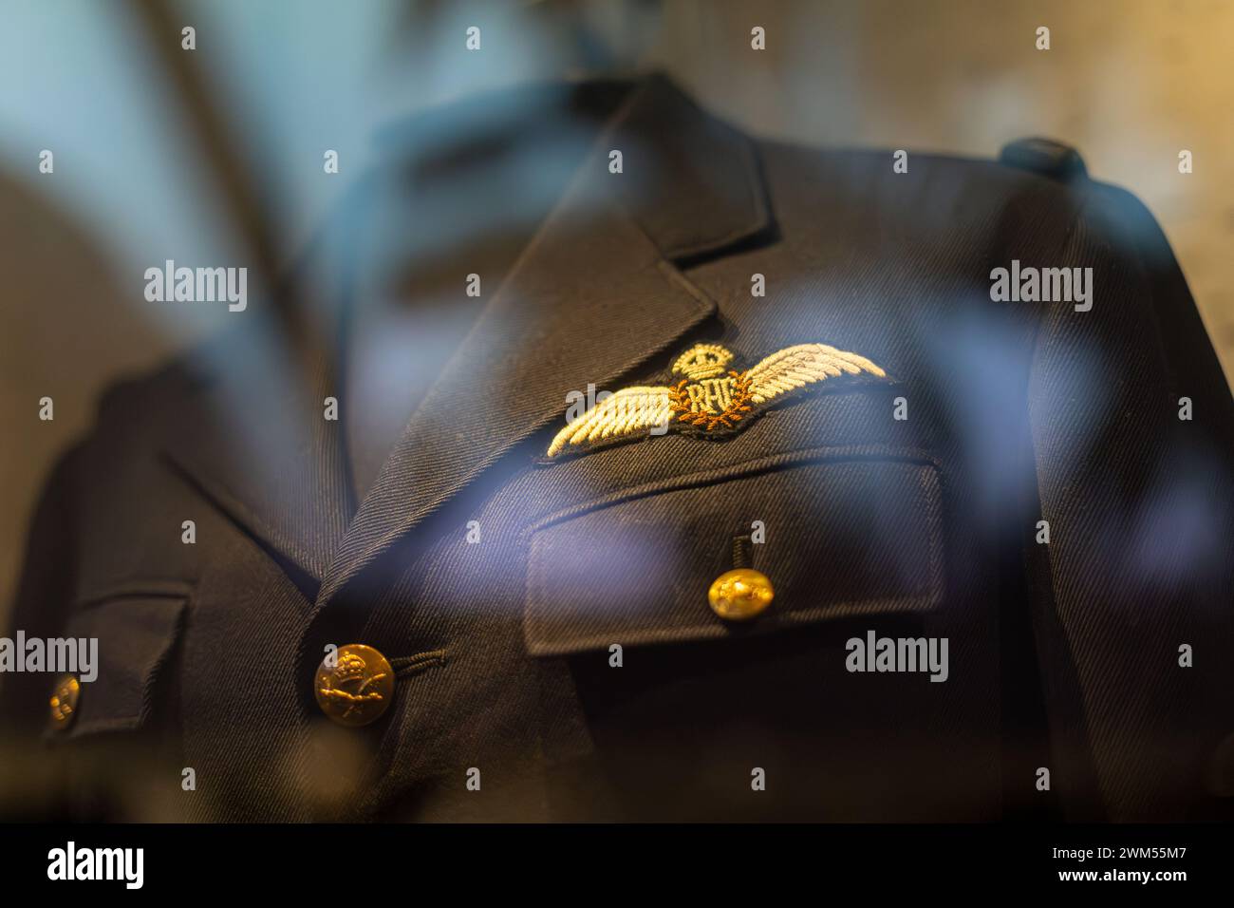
Of the pilot wing badge and the laurel wreath embroidery, the one you would call bigger is the pilot wing badge.
The breast pocket at pixel <704, 533> appears at a camera distance of 41.7 centimeters.
The width of the gold button at pixel <354, 685> is 2.4 centimeters.
The embroidered wing at pixel <803, 369> lies at roughly 43.2 centimeters from the camera.
